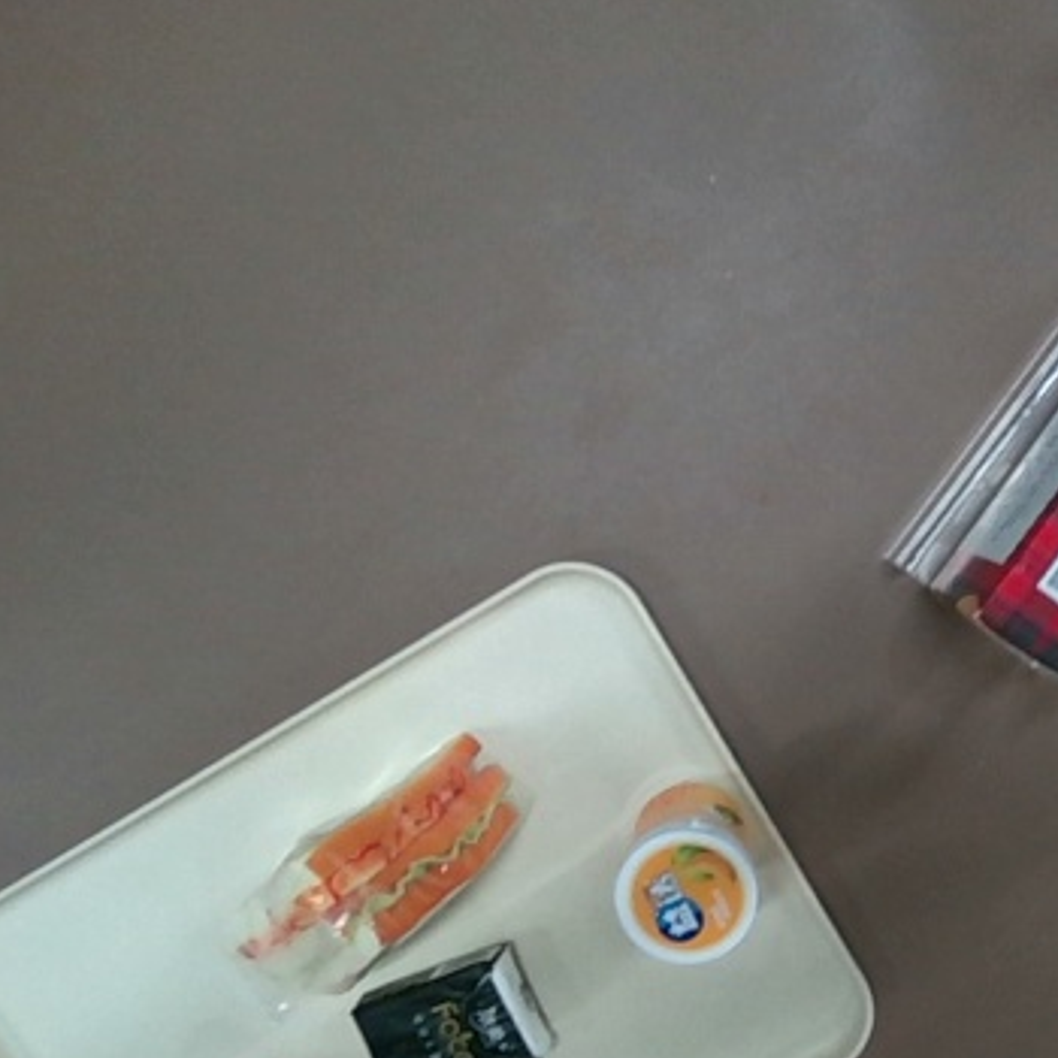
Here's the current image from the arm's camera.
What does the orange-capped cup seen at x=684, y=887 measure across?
5.2 centimetres

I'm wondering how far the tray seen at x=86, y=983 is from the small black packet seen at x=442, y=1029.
17.9 centimetres

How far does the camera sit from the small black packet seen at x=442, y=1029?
51.6 centimetres

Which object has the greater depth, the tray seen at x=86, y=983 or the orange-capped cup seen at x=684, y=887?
The tray

